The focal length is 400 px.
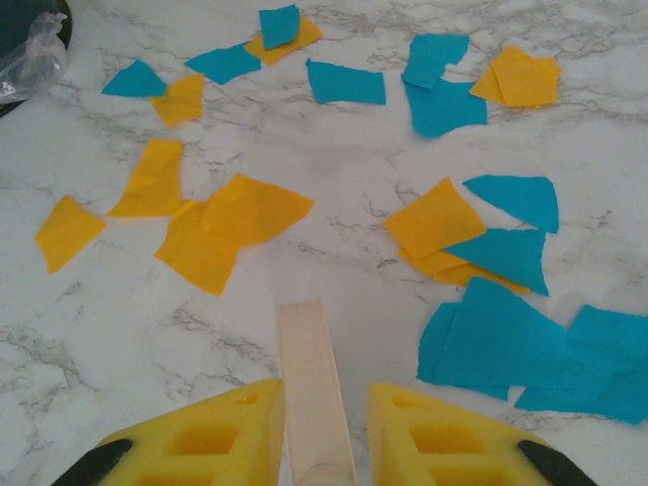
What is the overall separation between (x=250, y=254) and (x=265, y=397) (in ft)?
0.687

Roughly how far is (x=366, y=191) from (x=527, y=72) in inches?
6.93

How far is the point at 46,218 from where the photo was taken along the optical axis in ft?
1.026

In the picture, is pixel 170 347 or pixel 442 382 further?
pixel 170 347

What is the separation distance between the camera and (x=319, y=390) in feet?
0.466

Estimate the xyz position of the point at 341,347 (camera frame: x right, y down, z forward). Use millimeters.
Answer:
(11, 64, 252)

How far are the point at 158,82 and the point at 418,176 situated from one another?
25.1cm

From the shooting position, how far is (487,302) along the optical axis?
0.824 ft

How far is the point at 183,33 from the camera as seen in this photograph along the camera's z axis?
0.387m

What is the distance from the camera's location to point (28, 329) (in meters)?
0.276

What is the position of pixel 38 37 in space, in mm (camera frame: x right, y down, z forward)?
(-259, -190, 360)

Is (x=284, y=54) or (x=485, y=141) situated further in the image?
(x=284, y=54)

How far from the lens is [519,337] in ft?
0.790

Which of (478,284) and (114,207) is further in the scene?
(114,207)

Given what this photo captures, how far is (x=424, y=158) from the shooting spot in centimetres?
30.4

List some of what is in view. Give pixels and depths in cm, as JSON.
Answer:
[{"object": "cream-coloured handle", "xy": [309, 375], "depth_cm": 14.6}]

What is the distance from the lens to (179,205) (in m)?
0.306

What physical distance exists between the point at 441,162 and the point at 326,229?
0.102m
